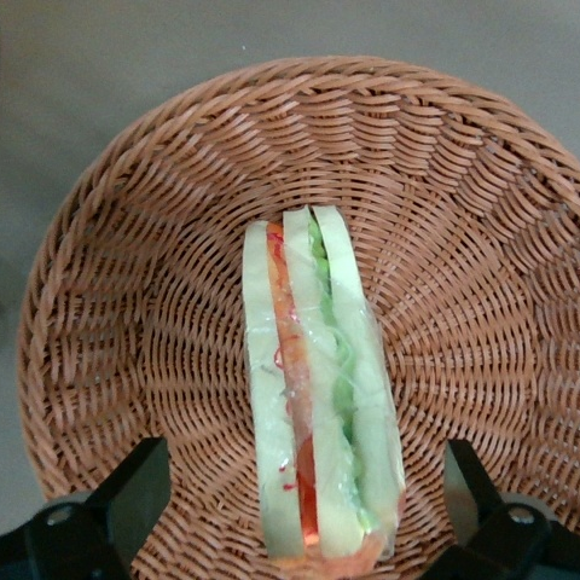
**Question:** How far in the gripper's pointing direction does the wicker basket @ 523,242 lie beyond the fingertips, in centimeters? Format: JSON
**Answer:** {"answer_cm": 7.7}

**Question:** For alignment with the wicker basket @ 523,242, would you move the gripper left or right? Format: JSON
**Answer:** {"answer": "right"}

